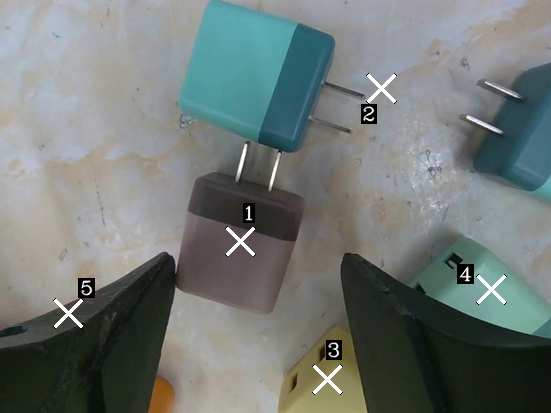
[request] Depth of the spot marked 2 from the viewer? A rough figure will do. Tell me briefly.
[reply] The scene depth at the spot marked 2 is 6 inches.
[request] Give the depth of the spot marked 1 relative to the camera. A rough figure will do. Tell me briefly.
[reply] The depth of the spot marked 1 is 5 inches.
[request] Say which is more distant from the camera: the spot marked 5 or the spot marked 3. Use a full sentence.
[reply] Checking the spot marked 5 against the spot marked 3, the farther from the camera turns out to be the spot marked 3.
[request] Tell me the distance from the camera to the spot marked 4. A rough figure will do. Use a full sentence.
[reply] The distance from the camera to the spot marked 4 is 5 inches.
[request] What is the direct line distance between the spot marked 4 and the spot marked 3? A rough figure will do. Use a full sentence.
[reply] Measured point to point, the spot marked 4 and the spot marked 3 are 3 inches apart.
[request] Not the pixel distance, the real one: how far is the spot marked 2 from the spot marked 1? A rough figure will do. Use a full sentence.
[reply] Going straight from the spot marked 2 to the spot marked 1 covers 3 inches.
